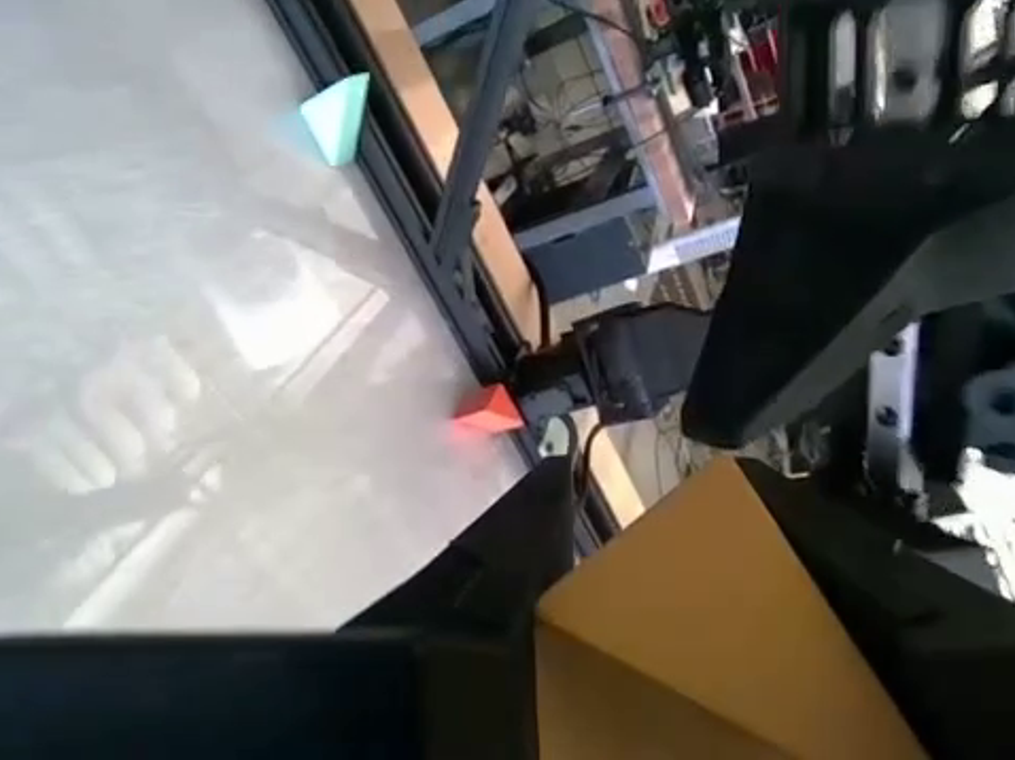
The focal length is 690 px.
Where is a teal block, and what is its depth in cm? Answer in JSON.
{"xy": [334, 109], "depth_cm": 42.6}
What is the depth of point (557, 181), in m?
2.295
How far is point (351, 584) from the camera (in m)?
0.377
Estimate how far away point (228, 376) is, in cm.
33.9
